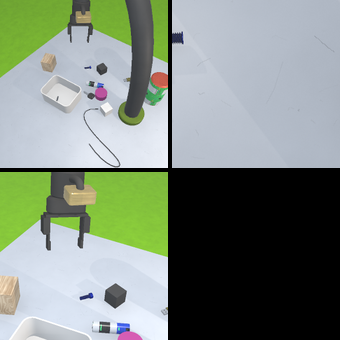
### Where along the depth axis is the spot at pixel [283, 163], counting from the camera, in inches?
8.7 inches.

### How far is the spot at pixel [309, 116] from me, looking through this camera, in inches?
8.9 inches.

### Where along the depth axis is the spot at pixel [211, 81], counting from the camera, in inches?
8.4 inches.

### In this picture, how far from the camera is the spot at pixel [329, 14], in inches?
9.1 inches.

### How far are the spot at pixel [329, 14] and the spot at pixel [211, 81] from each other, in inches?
3.4 inches.

